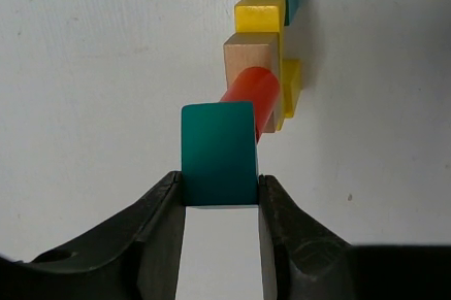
[INFO] the teal cube at pixel (218, 131) breadth: 2.6 centimeters
[INFO] range to the yellow block at pixel (291, 66): 28.8 centimeters
[INFO] camera proximity the teal cube at pixel (218, 131) vs the tan block at pixel (248, 51): The teal cube
[INFO] estimated 3D distance, the red cylinder at pixel (255, 85) to the teal cube at pixel (218, 131): 5.4 centimeters
[INFO] the red cylinder at pixel (255, 85) camera distance: 18.8 centimeters
